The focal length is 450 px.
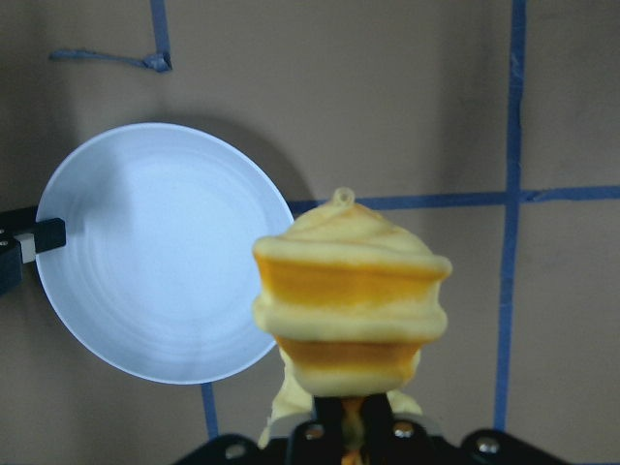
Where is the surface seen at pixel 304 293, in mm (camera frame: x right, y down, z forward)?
(-2, 17, 125)

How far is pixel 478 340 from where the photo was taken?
0.359 meters

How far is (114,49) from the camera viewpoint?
0.319 m

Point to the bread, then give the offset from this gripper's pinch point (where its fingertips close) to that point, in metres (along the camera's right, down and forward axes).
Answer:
(350, 290), offset (-0.001, -0.042, -0.035)

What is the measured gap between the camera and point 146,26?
313mm

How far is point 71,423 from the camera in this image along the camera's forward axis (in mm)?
405

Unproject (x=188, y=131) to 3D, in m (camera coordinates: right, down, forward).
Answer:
(-0.083, -0.068, 0.302)

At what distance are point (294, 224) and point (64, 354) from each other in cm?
33.4

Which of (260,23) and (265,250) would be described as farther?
(260,23)

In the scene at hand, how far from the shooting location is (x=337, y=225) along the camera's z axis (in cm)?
13.6

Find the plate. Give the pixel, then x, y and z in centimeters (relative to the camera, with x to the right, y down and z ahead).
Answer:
(154, 251), at (-12.4, 1.5, 35.4)

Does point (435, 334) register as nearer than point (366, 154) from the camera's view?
Yes

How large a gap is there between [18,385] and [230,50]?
343 mm

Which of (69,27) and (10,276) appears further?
(69,27)

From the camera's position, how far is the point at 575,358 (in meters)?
0.358

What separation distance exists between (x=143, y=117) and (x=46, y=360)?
0.231 metres

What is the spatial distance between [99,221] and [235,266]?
11.0 centimetres

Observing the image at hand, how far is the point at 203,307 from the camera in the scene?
0.364 m

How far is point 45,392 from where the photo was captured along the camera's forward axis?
39.9 cm
